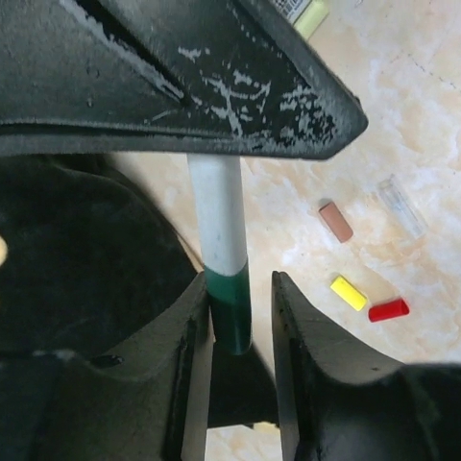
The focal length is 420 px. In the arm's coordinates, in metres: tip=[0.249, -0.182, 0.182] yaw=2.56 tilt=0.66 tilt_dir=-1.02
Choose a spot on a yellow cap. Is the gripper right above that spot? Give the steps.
Yellow cap: pixel (343, 288)
Spot straight below the gripper: (399, 136)
Error right in the picture ≈ -0.015 m
Error up in the picture ≈ -0.131 m
Picture right, in the arm's axes = (cos(yaw), sin(yaw)) = (cos(2.56), sin(2.56)) = (-0.836, 0.549)
Picture up, in the arm's axes = (-sin(yaw), cos(yaw)) = (-0.549, -0.836)
Move = error right × picture right + error up × picture up = -0.015 × (-0.836, 0.549) + (-0.131) × (-0.549, -0.836) = (0.084, 0.101) m
Goal = tip + move = (0.249, -0.182) + (0.084, 0.101) = (0.333, -0.081) m
Distance to move = √(0.084² + 0.101²) = 0.131 m
Lined up (within 0.02 m)? 0.131 ≥ 0.02, so no
